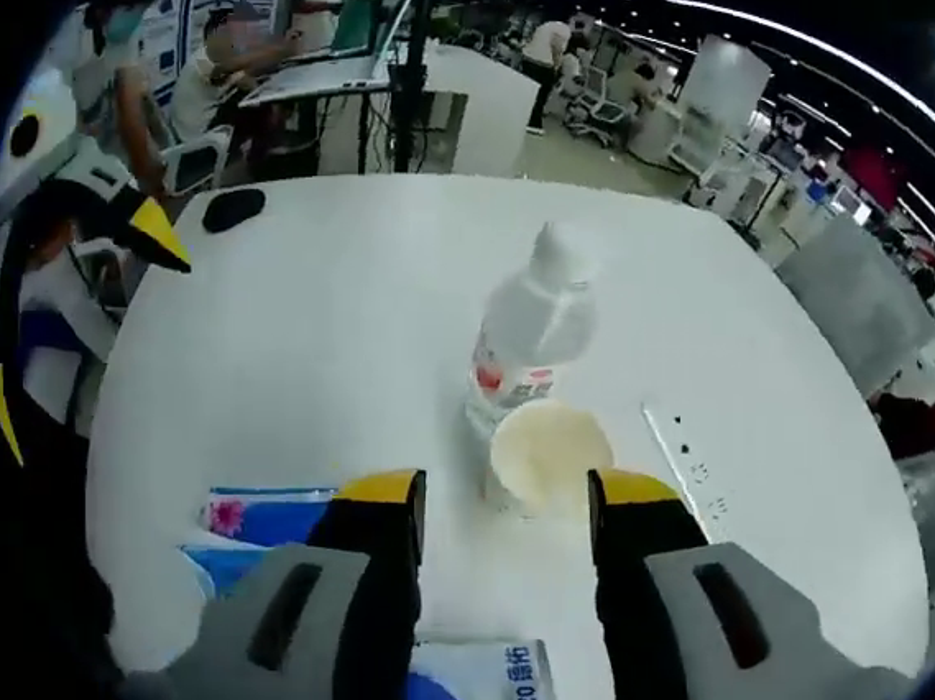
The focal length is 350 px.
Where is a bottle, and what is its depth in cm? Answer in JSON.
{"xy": [541, 317], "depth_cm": 18.3}
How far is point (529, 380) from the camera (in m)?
0.200
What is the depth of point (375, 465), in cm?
23.6
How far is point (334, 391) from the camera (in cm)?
26.9
